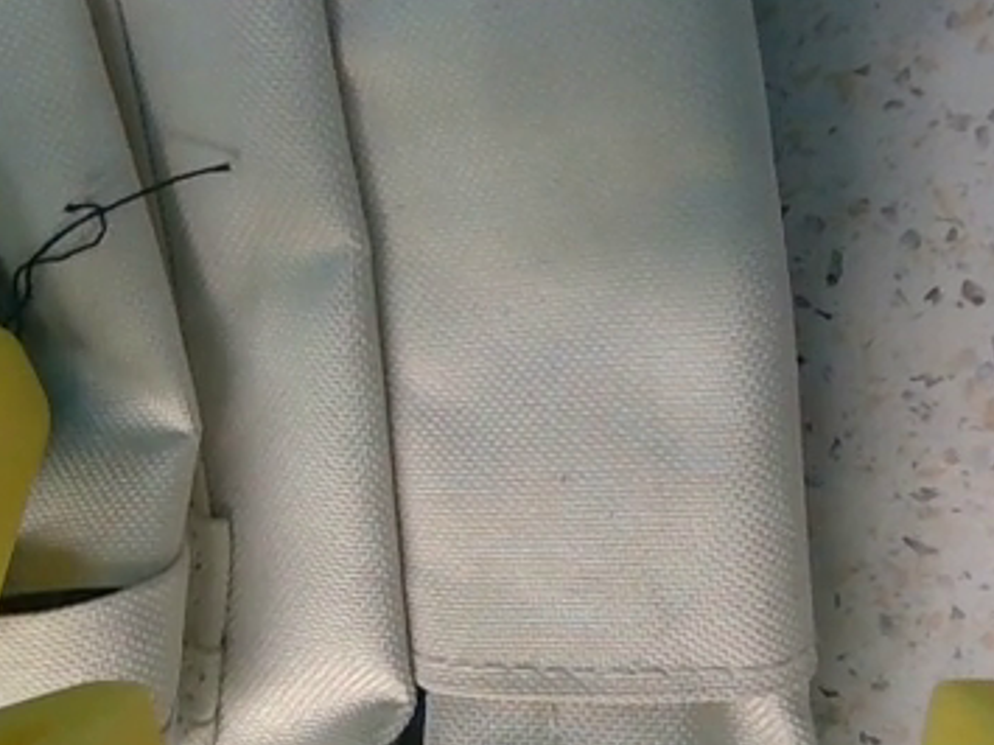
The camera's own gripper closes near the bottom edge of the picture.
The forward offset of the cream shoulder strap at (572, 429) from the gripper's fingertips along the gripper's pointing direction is 3.7 centimeters.
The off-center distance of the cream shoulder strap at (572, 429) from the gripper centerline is 0.4 centimeters right.
